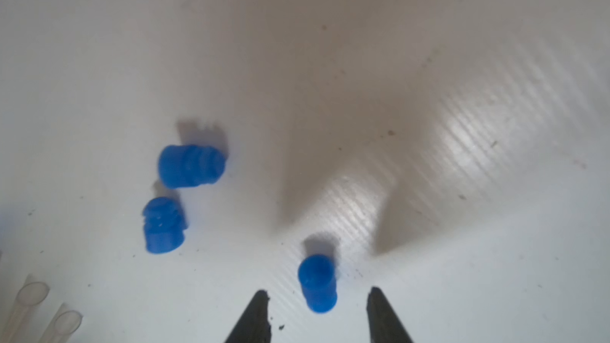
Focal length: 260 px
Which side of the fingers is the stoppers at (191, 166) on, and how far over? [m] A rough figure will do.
0.05m to the left
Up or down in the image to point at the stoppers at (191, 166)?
up
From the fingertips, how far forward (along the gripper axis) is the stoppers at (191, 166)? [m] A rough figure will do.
0.02m
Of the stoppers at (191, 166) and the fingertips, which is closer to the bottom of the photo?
the fingertips
